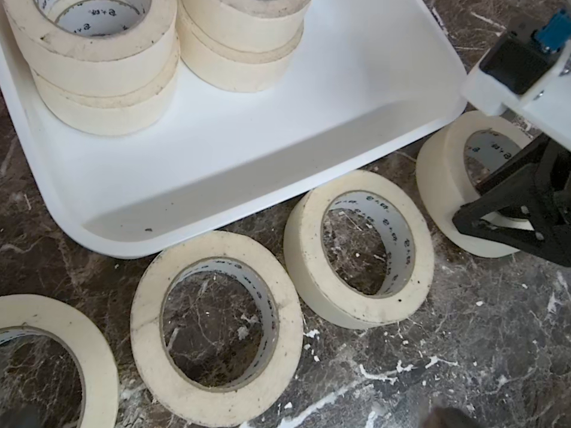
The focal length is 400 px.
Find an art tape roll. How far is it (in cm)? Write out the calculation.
Pixel: (226, 253)
Endpoints: (136, 363), (296, 298)
Span in pixels = √((296 − 136)² + (363 − 298)²) = 173 px
Actual span ≈ 11.3 cm
Depth = focal length × actual span / span in pixels = 400 × 11.3 / 173 = 26.1 cm
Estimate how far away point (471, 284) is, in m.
0.362
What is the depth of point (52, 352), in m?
0.268
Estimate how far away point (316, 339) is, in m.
0.312
